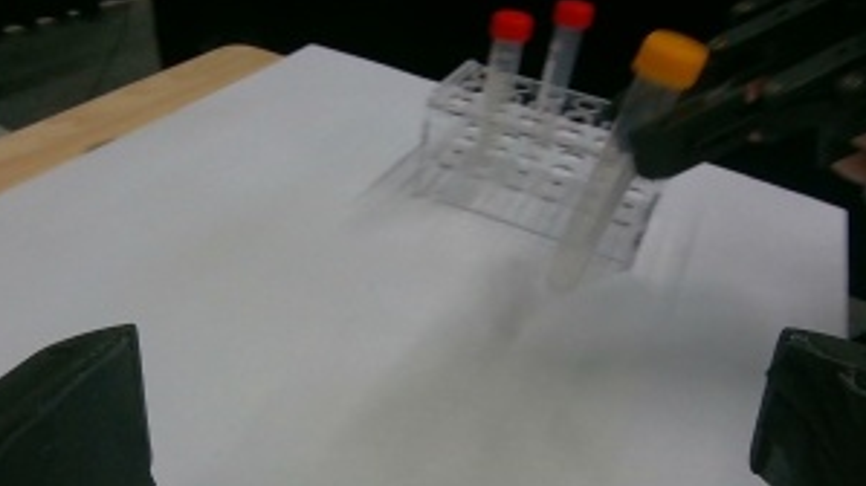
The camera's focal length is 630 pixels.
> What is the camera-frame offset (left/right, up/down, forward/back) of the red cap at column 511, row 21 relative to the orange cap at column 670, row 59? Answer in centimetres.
Left 2.5 cm; up 8.5 cm; forward 14.8 cm
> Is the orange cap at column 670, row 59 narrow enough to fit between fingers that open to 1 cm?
No
